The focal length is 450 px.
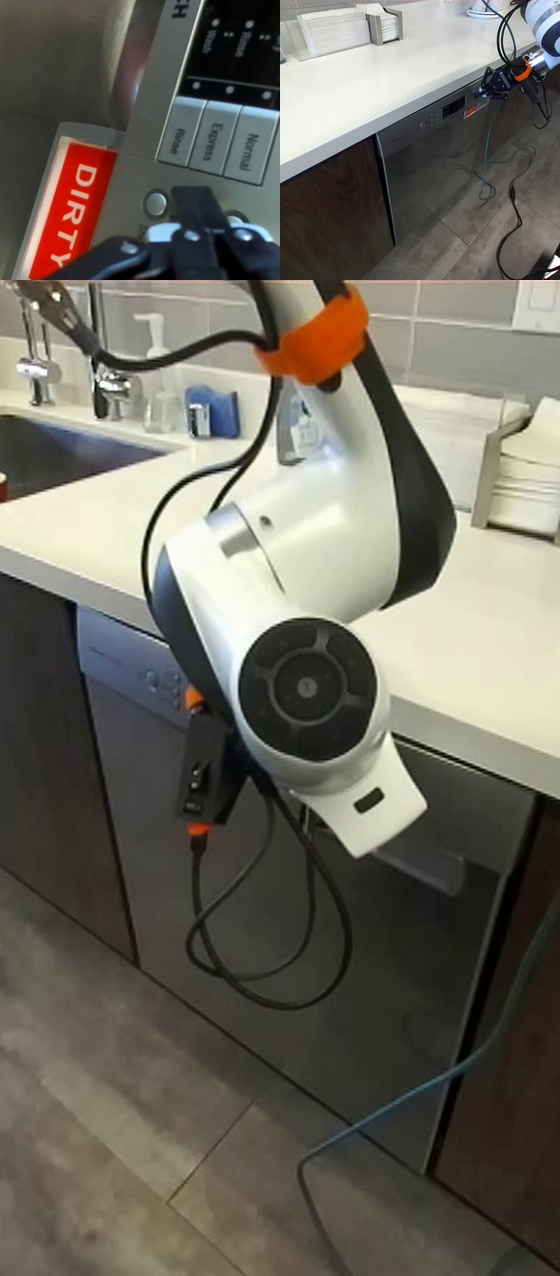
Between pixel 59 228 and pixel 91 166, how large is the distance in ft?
0.12

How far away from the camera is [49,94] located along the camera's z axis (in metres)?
0.27

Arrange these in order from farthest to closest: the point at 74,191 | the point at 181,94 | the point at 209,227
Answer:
1. the point at 74,191
2. the point at 181,94
3. the point at 209,227

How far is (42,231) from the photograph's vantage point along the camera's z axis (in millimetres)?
237

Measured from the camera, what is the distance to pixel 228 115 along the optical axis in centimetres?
18.7

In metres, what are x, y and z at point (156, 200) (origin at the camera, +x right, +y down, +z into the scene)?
(0.007, 0.026, 0.193)

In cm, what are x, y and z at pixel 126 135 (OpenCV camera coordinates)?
(-0.7, -0.2, 21.1)

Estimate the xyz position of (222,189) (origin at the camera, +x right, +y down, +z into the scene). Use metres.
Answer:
(0.032, 0.020, 0.181)

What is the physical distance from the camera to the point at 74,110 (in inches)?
9.92

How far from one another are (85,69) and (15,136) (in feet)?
0.21

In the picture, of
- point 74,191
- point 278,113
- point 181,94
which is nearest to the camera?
point 278,113

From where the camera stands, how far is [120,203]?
8.05 inches

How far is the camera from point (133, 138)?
20.8cm

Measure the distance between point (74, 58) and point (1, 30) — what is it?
3.38 inches

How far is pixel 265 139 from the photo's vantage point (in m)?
0.18

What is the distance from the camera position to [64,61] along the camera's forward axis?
268 millimetres

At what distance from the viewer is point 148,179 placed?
19.8cm

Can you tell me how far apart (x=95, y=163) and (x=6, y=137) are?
0.275 feet

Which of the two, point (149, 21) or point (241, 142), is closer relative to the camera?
point (241, 142)

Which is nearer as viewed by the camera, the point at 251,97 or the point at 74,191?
the point at 251,97

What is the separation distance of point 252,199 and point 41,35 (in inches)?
7.10

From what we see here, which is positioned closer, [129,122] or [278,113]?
[278,113]

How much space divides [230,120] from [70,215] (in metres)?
0.10
